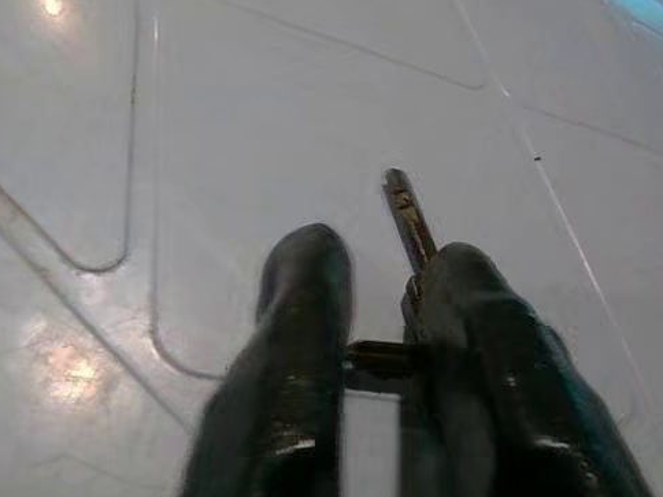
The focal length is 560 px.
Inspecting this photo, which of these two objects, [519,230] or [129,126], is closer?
[129,126]

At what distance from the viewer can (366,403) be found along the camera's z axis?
99 millimetres

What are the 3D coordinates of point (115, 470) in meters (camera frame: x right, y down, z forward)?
(-0.029, 0.030, 0.075)

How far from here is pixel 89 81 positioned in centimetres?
11.4

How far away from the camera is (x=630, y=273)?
14.5 cm

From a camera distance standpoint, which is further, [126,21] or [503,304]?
[126,21]

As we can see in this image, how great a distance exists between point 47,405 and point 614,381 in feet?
0.372

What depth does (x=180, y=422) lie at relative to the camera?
82 millimetres

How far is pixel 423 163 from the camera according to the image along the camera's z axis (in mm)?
138

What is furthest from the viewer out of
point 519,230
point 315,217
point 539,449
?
point 519,230

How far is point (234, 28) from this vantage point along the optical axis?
14.1 cm

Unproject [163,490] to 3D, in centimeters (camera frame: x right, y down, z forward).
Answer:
(-2.3, 3.3, 7.7)

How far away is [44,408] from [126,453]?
0.013 meters

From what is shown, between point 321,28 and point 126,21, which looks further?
point 321,28

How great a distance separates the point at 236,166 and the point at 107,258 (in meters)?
0.033

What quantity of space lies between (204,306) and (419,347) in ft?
0.131

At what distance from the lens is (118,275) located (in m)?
0.092

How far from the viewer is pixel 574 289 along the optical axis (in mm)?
140

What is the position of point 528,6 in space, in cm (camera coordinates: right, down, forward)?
(7.8, -9.6, 21.8)

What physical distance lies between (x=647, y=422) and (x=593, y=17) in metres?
0.189

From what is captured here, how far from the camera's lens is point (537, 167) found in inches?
6.18

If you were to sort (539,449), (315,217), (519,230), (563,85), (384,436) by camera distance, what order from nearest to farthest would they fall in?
(539,449) → (384,436) → (315,217) → (519,230) → (563,85)

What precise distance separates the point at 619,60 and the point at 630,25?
0.145 feet
